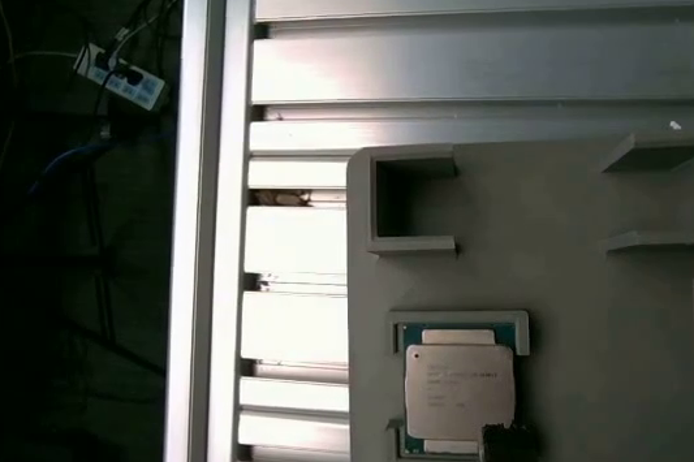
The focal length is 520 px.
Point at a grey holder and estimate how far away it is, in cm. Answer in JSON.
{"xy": [679, 194], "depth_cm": 20.0}
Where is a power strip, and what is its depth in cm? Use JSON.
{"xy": [142, 93], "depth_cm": 109.9}
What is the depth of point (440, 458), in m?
0.21
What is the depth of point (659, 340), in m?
0.20
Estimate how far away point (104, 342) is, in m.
1.10
